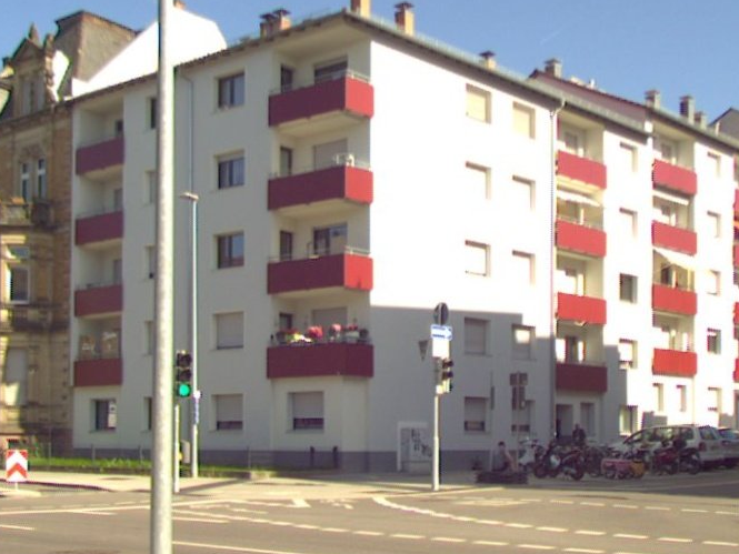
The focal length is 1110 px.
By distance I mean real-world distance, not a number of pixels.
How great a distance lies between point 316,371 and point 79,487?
8188 millimetres

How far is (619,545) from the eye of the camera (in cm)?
1567

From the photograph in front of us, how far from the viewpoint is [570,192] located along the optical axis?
46020 mm

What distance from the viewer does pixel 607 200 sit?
1865 inches

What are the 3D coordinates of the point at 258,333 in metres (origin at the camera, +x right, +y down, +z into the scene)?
(-3.74, 1.89, 37.19)

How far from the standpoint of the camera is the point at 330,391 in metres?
35.2

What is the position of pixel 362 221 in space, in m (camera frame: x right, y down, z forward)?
(-0.23, -1.71, 36.53)

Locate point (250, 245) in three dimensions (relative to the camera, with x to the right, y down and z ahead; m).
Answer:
(-4.06, -0.99, 37.90)

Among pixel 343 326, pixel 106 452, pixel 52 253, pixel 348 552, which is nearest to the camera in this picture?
pixel 348 552

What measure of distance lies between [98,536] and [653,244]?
37.9 m

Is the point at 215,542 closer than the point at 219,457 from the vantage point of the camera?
Yes

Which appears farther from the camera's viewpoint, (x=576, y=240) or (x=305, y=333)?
(x=576, y=240)

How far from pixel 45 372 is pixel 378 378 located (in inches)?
614

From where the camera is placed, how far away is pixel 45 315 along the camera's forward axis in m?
44.2

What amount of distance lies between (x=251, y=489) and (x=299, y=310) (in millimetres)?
8420

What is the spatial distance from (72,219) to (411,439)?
17.2 m

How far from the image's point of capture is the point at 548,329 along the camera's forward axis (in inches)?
1709

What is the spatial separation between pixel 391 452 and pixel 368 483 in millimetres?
2833

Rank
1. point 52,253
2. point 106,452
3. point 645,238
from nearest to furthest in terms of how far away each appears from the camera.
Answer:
1. point 106,452
2. point 52,253
3. point 645,238

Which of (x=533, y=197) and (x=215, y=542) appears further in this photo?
(x=533, y=197)

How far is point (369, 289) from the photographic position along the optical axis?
35.8m

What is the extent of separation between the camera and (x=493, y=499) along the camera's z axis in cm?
2634

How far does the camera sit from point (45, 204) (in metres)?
45.2
